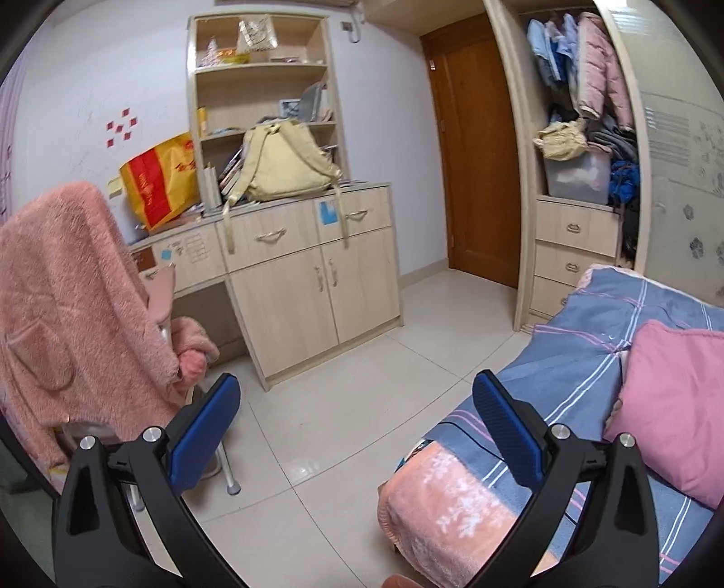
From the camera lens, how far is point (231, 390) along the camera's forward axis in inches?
3.82

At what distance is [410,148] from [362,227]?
906mm

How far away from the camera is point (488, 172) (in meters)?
1.552

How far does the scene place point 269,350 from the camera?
1.098m

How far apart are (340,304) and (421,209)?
104.4cm

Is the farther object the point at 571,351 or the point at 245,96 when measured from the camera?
the point at 245,96

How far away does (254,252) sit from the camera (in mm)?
938

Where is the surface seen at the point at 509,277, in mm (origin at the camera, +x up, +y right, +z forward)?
(131, 1032, 1725)

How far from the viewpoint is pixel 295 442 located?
886mm

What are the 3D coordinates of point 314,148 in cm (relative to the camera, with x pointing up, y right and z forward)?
(58.3, -18.1, 96.5)

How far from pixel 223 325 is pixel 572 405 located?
1.477 m

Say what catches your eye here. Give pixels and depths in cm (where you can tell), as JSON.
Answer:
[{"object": "pink pillow", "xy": [674, 412]}, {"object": "wardrobe", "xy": [583, 135]}, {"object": "wooden cabinet", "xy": [312, 281], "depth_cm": 111.7}, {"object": "bed", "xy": [588, 393], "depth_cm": 31.4}, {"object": "yellow backpack", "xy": [284, 163], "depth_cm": 92.6}, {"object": "door", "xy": [479, 149], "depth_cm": 152.7}]

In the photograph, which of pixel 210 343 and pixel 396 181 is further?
pixel 396 181

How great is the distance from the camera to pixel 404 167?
1.672 metres

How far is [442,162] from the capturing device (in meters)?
1.828

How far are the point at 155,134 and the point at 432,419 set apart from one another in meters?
1.727

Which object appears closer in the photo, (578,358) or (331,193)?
(578,358)

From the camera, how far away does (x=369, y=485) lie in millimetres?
706
